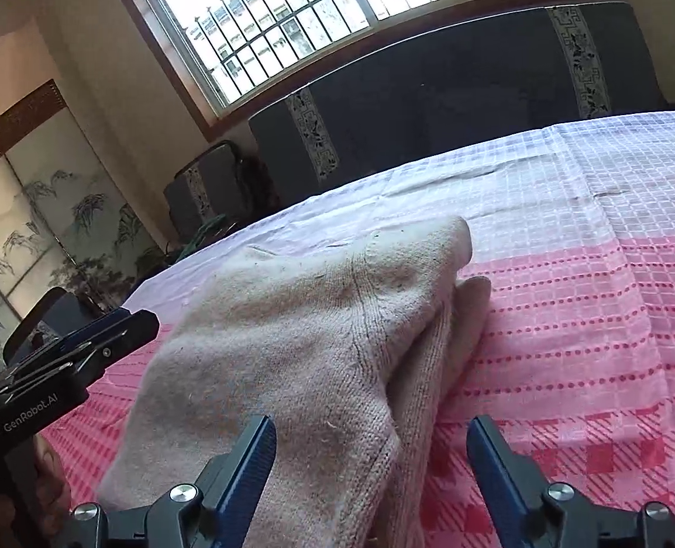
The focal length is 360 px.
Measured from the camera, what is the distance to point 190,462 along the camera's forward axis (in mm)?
151

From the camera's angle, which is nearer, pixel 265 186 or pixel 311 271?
pixel 311 271

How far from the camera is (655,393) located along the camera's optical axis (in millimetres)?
104

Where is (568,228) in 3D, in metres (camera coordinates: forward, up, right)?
(0.222, 0.039, 0.165)

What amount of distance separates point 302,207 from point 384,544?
1.692ft

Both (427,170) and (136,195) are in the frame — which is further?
(136,195)

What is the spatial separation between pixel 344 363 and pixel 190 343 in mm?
124

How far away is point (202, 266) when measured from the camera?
0.617 metres

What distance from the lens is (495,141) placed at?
43.4 cm

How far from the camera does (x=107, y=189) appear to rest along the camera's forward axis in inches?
72.15

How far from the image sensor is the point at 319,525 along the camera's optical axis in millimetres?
99

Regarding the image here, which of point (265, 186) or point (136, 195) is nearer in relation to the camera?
point (265, 186)

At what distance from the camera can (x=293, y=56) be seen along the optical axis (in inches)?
61.00

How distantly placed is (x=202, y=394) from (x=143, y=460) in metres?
0.058

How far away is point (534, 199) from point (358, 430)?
0.831 feet

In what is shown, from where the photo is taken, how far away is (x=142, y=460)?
0.166 meters

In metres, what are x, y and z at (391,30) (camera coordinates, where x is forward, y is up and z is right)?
(1.145, 0.951, 0.178)
